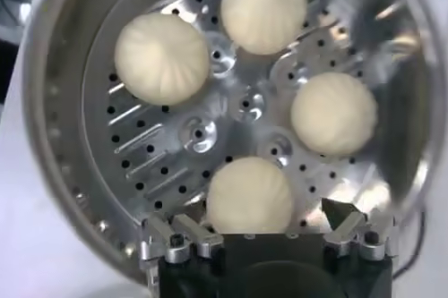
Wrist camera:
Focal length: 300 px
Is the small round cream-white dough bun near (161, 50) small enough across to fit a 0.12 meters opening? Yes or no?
yes

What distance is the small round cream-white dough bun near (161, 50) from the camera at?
0.215 meters

